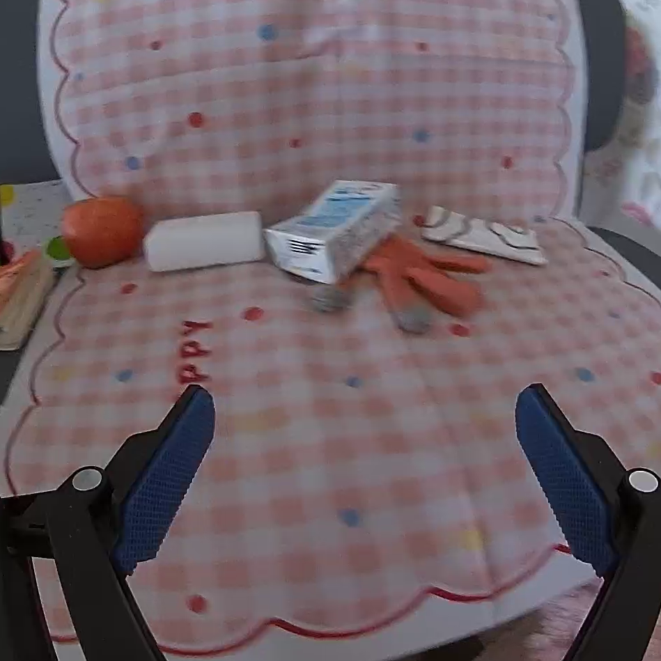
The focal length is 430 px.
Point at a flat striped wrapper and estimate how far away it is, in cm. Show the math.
Pixel: (485, 236)
Edge pixels: (423, 221), (541, 252)
Apparent size = sqrt((541 - 423)^2 + (252 - 221)^2) = 122 px
Real size: about 12.8 cm
Depth = focal length * real size / apparent size = 430 * 12.8 / 122 = 45.1 cm
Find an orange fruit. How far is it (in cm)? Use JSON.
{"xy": [103, 229], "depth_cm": 33.9}
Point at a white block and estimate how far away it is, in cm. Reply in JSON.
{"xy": [204, 239], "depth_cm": 34.6}
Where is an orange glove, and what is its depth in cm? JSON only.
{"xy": [422, 276], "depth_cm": 33.3}
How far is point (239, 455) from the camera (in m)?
0.207
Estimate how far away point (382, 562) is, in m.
0.171
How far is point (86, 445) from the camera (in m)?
0.201
